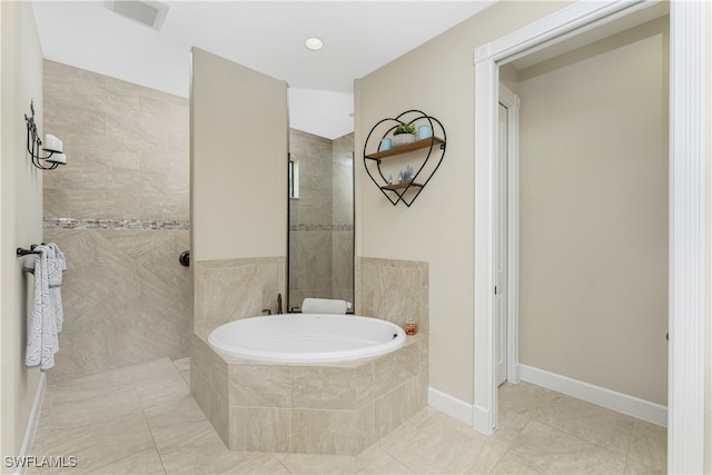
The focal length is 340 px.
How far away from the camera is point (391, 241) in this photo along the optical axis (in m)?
2.78

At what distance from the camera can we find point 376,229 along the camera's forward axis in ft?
9.52

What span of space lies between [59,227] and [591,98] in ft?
14.2

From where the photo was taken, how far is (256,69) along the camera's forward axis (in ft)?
9.59

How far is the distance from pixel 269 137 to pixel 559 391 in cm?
319

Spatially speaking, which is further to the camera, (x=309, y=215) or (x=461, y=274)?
(x=309, y=215)

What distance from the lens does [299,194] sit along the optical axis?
3207 mm

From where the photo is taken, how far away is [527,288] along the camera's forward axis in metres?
2.87

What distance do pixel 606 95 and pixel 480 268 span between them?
1.60 metres

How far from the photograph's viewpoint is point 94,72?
298 centimetres

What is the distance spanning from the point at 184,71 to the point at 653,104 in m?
3.62

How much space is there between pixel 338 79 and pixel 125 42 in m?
1.66

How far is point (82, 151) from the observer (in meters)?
2.94

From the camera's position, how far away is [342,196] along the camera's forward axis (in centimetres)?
315

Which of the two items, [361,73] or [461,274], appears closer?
[461,274]

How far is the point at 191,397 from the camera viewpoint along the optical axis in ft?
8.40

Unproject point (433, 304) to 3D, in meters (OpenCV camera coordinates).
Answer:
(0.56, 0.48, 2.45)

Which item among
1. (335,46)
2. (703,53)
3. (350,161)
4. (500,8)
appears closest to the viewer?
(703,53)

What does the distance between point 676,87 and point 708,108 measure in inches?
5.7

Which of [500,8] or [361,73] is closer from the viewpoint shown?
[500,8]

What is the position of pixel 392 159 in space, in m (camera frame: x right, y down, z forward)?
(0.29, -0.64, 2.75)

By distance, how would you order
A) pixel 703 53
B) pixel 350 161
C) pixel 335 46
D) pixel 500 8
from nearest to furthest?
pixel 703 53 → pixel 500 8 → pixel 335 46 → pixel 350 161

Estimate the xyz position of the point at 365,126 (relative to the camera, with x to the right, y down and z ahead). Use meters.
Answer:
(0.08, -0.99, 3.01)
